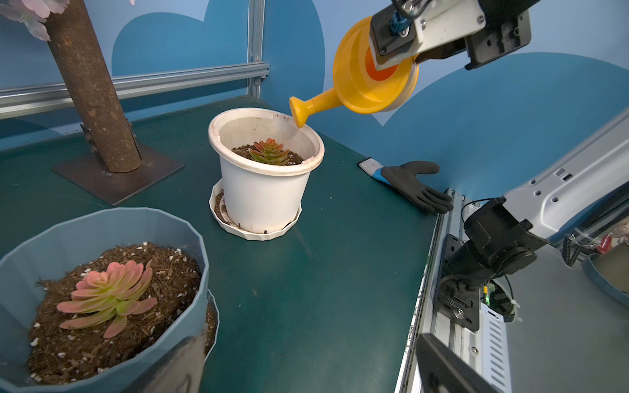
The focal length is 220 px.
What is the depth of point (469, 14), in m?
0.19
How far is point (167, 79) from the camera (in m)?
0.50
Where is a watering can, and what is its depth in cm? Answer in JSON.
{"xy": [371, 88], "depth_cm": 26.4}
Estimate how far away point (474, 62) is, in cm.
20.7
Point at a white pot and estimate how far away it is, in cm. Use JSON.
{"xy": [262, 197], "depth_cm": 31.0}
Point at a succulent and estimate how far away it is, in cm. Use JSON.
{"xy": [269, 151], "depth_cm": 32.8}
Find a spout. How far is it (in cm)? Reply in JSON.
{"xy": [299, 110], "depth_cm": 32.2}
